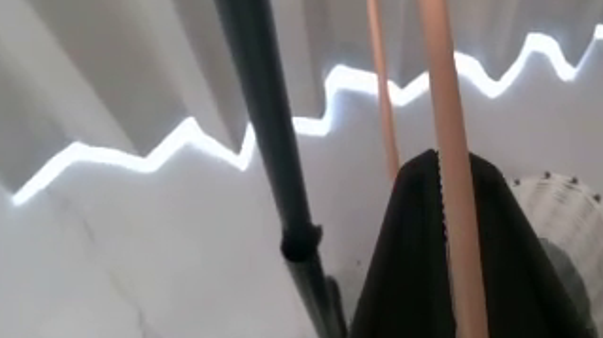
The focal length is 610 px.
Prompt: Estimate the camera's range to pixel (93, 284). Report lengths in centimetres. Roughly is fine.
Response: About 121 cm

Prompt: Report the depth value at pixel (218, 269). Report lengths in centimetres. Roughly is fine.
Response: About 120 cm

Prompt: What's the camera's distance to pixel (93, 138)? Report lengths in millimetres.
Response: About 1326 mm

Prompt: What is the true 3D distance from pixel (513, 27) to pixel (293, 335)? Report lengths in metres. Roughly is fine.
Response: About 0.78 m

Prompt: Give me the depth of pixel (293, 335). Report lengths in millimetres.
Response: About 1128 mm

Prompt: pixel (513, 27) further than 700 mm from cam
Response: Yep

